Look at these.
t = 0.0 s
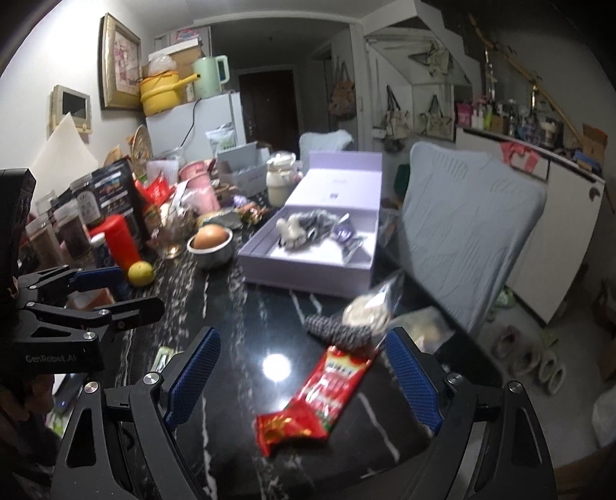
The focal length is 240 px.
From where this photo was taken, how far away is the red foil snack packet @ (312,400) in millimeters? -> approximately 223mm
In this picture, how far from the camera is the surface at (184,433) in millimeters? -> approximately 194mm
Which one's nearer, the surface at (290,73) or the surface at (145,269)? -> the surface at (145,269)
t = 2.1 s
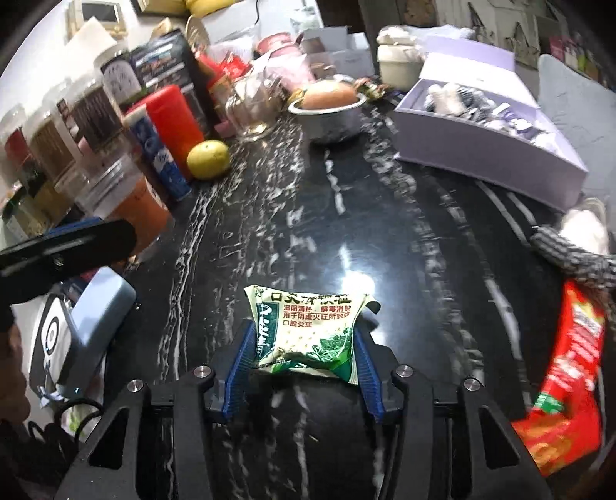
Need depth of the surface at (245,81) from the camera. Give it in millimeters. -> approximately 368mm
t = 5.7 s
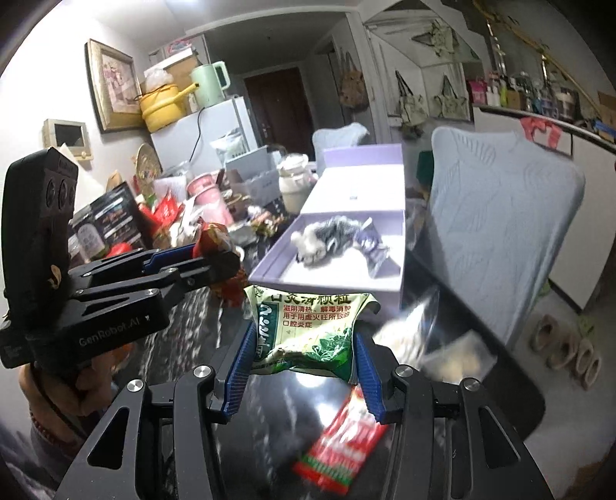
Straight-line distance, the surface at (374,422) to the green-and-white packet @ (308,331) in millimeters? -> approximately 155mm
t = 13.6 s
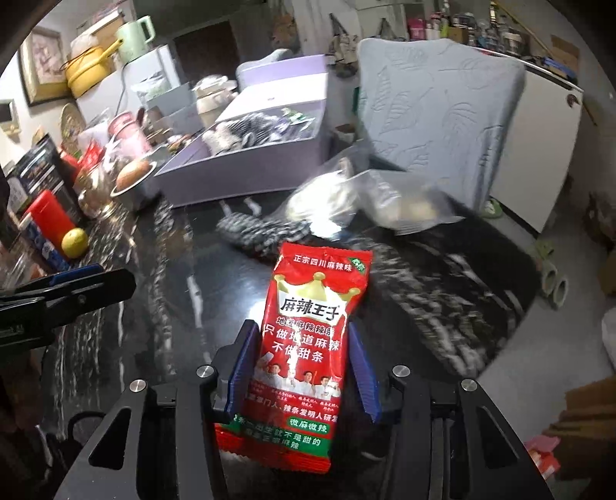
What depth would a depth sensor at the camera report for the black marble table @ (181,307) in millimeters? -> approximately 181mm
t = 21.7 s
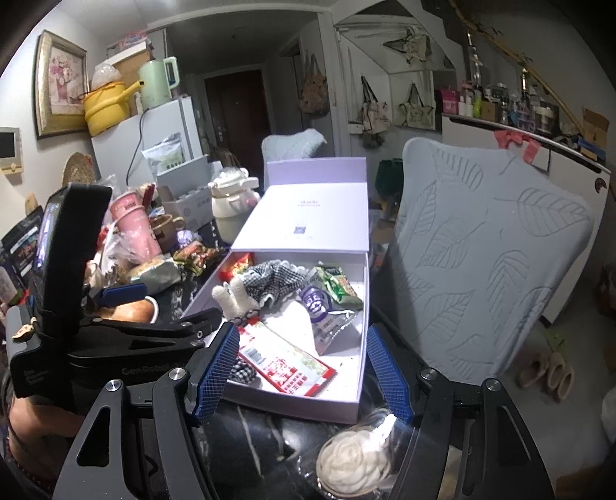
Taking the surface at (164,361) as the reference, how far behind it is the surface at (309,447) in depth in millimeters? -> approximately 77mm
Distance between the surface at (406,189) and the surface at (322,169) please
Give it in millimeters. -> approximately 200mm
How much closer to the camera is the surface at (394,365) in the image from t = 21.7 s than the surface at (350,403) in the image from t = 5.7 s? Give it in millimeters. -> 131mm
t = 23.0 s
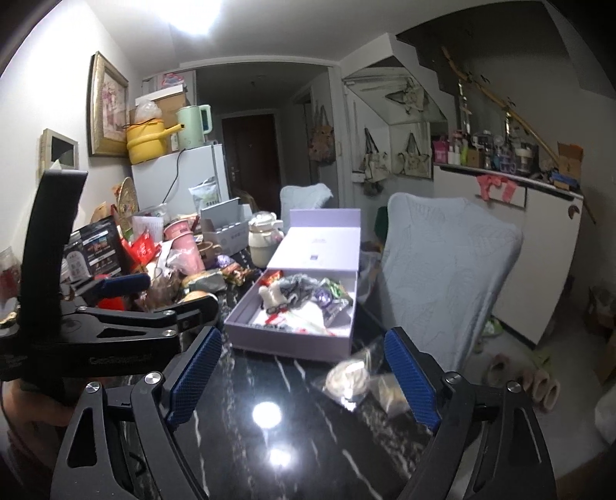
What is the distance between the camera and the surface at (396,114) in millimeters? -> approximately 2021mm
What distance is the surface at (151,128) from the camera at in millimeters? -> approximately 864mm
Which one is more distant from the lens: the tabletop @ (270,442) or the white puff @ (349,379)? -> the white puff
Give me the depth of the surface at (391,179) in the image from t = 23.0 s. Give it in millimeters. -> approximately 2263mm
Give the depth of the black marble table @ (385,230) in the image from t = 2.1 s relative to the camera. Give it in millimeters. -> approximately 172mm
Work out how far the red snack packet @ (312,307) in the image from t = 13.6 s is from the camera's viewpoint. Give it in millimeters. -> approximately 126mm
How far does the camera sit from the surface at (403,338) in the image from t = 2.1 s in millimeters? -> approximately 122mm
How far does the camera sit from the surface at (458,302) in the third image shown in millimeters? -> approximately 287mm
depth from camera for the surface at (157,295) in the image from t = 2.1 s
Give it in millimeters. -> approximately 193mm
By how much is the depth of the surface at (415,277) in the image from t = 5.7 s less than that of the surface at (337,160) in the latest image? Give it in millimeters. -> 1687mm
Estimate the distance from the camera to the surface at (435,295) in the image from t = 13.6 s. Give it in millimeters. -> approximately 147mm
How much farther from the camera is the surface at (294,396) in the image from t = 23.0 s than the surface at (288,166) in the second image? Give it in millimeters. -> 44mm
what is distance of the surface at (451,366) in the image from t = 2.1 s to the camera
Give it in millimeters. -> approximately 104mm
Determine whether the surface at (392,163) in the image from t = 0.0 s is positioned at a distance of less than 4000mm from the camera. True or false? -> true
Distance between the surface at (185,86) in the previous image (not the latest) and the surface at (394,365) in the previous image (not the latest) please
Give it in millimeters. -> approximately 3983mm
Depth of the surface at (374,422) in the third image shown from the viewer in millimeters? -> approximately 186mm
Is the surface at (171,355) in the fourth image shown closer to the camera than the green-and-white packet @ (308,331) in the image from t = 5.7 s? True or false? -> false
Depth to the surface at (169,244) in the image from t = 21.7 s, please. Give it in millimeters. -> approximately 539mm
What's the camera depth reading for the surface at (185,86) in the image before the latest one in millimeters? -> approximately 2459mm
